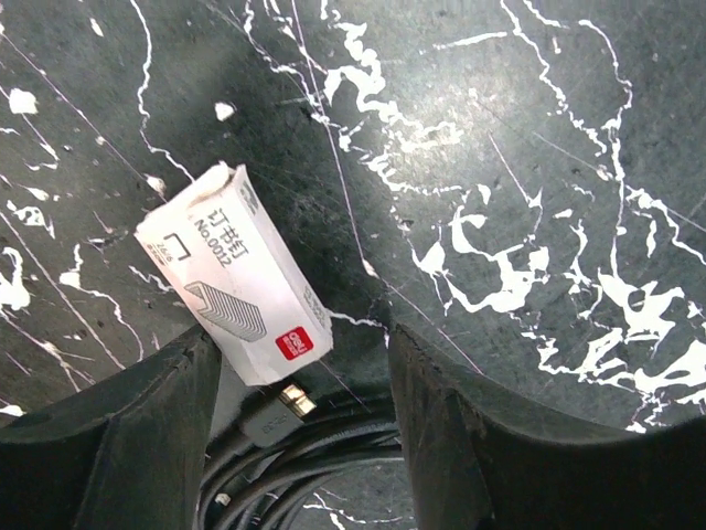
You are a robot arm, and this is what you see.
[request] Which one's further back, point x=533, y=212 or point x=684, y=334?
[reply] Looking at point x=533, y=212 and point x=684, y=334, the one further back is point x=684, y=334.
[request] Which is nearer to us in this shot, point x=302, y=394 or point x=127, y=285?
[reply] When point x=302, y=394 and point x=127, y=285 are compared by distance to the camera, the closer is point x=127, y=285.
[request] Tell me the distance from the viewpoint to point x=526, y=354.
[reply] Seen from the camera, point x=526, y=354 lies at a depth of 17cm.
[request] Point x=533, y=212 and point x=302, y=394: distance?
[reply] The actual distance between point x=533, y=212 and point x=302, y=394 is close to 9cm.
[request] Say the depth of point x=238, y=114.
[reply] The distance from the camera to point x=238, y=114 is 12cm.
